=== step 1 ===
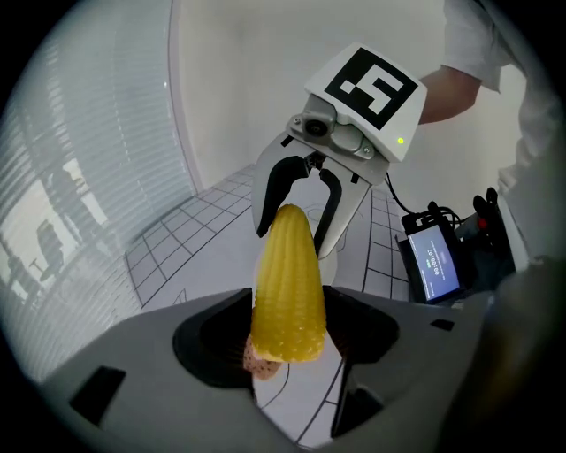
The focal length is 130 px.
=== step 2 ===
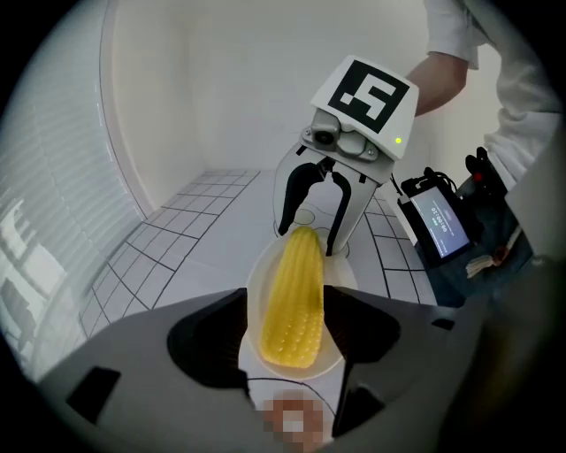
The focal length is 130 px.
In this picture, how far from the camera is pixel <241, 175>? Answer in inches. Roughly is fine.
16 inches
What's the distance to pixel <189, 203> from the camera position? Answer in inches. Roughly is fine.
12 inches
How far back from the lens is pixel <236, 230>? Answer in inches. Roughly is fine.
9 inches
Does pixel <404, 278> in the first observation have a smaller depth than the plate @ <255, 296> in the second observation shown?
No
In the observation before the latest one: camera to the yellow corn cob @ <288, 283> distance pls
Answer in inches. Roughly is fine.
3 inches
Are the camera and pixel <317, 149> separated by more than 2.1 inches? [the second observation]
Yes
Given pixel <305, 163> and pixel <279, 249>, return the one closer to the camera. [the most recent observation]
Pixel <305, 163>
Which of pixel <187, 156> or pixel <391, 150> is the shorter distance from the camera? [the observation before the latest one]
Pixel <391, 150>
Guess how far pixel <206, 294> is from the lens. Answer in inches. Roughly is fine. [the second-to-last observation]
7 inches
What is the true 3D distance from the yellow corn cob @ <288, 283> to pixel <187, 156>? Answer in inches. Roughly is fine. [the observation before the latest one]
19 inches
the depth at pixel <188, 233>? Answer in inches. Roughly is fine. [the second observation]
9 inches
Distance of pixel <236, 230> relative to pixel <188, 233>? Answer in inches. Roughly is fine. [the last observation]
4 inches
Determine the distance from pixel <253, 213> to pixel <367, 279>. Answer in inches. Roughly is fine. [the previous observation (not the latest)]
8 inches
